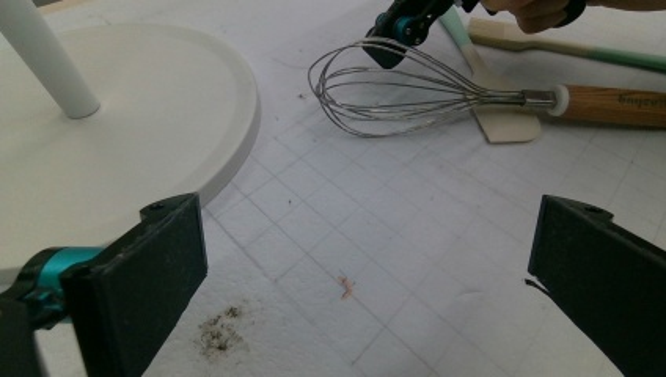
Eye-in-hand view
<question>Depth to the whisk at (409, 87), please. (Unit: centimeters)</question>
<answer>24.3 cm.</answer>
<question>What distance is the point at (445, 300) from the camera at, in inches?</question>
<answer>5.9 in.</answer>
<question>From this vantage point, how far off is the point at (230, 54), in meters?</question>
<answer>0.245 m.</answer>
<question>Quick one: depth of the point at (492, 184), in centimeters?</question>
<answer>19.0 cm.</answer>
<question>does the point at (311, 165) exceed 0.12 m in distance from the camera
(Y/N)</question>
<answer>Y.</answer>
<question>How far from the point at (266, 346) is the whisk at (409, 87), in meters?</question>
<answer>0.191 m.</answer>
